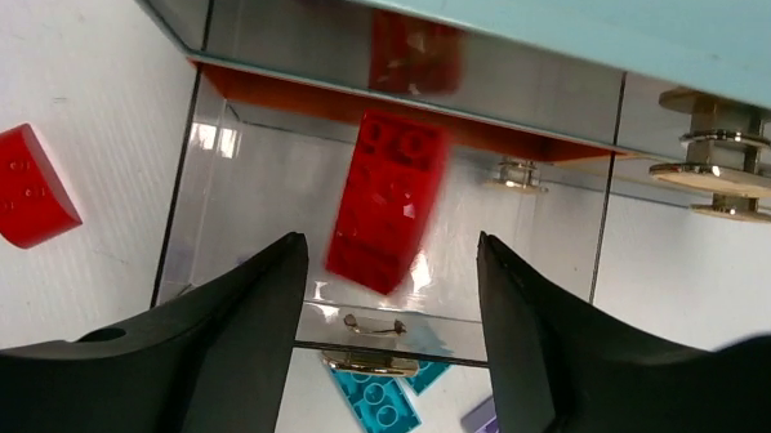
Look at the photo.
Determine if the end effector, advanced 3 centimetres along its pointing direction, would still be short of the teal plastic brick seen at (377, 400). no
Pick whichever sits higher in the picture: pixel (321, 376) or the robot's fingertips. the robot's fingertips
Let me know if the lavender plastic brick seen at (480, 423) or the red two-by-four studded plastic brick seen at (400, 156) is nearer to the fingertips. the red two-by-four studded plastic brick
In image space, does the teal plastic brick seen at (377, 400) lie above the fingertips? no
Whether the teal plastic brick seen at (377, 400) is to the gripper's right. no
